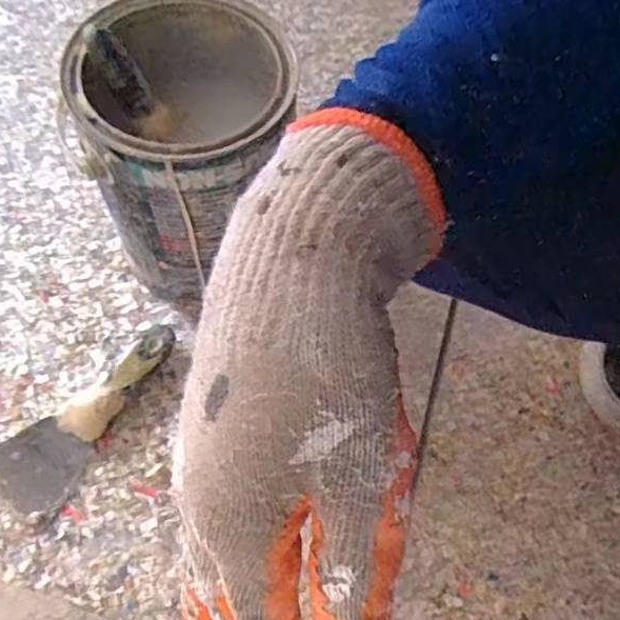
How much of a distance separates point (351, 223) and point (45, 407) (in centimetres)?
44.1

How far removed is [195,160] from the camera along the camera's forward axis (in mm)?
443

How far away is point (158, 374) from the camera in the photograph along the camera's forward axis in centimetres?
55.8

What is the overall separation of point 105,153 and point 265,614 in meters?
0.344

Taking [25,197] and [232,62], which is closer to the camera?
[232,62]

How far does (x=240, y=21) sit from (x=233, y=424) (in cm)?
42.1

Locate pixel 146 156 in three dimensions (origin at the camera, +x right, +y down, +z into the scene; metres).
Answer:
(-0.107, -0.099, 0.441)

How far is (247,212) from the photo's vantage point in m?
0.198

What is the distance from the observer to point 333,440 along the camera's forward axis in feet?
0.585

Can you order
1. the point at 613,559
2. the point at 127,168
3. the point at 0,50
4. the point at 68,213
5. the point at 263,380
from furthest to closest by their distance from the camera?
the point at 0,50
the point at 68,213
the point at 613,559
the point at 127,168
the point at 263,380

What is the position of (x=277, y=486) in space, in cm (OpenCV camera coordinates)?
(-0.9, 5.1, 18.0)

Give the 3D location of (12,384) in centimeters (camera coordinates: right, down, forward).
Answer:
(-25.7, 6.6, 55.6)

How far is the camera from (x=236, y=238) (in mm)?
198

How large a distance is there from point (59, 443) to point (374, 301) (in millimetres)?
414

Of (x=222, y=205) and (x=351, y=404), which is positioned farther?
(x=222, y=205)

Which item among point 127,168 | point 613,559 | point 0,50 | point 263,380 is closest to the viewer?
point 263,380

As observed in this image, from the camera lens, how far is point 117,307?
23.51 inches

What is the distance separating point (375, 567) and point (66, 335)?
0.464 meters

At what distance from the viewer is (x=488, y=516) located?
51.3 cm

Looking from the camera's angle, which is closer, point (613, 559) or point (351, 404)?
point (351, 404)

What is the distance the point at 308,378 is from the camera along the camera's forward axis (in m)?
0.176

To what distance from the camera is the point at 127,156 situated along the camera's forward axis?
0.441 meters

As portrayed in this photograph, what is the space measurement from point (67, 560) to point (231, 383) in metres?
0.384
